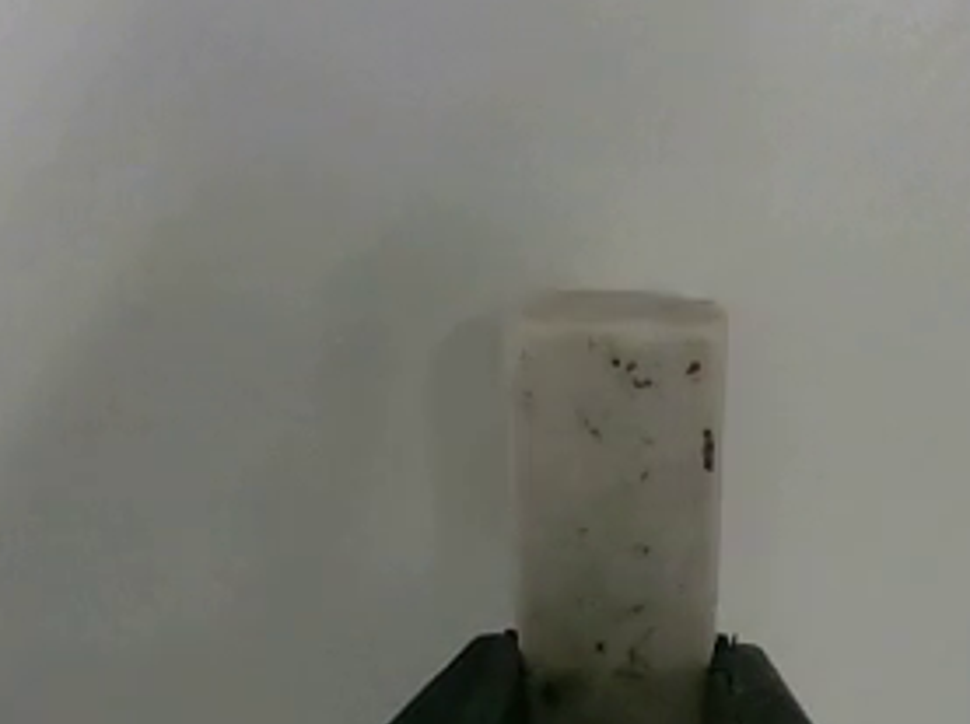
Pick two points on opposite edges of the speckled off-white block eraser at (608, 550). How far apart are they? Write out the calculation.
Real size ~ 1.9 cm
Opposite edges: (520, 550), (716, 550)
Size in the image = 716 - 520 = 196 px
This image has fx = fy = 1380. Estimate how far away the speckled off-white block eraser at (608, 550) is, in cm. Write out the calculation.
Distance = focal length * real size / size in the image = 1380 * 1.9 / 196 = 13.4 cm
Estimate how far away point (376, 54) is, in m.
0.139
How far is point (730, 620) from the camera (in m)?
0.168
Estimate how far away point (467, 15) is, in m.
0.137
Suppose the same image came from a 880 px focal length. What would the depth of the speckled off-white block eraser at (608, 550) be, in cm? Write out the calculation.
Distance = focal length * real size / size in the image = 880 * 1.9 / 196 = 8.5 cm
